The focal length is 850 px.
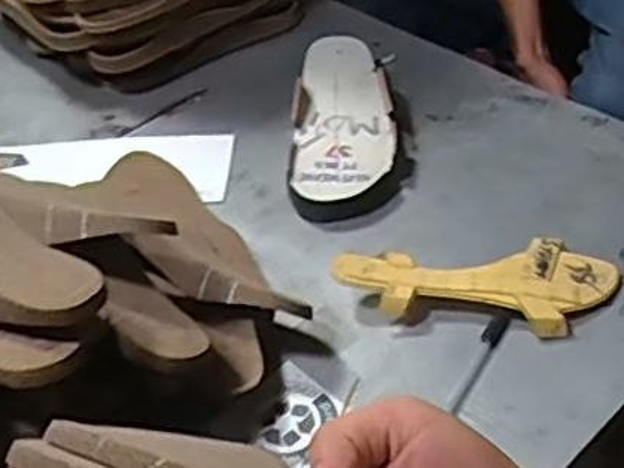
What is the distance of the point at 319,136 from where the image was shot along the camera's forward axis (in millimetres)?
799

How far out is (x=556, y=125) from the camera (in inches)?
32.28

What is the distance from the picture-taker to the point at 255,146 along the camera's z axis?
0.837 metres

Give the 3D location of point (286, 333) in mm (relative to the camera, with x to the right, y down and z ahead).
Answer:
(-20, 77, 661)

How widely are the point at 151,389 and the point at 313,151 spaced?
12.10 inches

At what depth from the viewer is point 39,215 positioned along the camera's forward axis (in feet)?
1.845

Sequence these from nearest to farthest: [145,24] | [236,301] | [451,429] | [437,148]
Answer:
[451,429] < [236,301] < [437,148] < [145,24]

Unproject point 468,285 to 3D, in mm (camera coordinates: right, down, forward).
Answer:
(120, 39, 649)

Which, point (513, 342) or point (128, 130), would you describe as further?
point (128, 130)

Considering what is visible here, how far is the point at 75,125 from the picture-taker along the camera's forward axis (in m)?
0.902

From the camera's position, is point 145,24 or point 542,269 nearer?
point 542,269

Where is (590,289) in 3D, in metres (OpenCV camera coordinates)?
(0.215, 0.043, 0.650)

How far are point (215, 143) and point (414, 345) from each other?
0.319 m

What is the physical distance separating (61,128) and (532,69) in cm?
54.3

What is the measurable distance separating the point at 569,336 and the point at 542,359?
0.031 meters

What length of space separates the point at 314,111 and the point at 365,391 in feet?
1.009

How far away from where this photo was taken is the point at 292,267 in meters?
0.715

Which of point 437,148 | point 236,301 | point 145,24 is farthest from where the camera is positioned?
point 145,24

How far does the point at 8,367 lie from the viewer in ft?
1.521

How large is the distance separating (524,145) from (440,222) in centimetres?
12.7

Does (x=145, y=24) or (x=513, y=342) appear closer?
(x=513, y=342)

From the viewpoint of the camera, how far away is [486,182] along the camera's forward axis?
0.779 meters

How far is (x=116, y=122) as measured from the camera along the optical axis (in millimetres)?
897
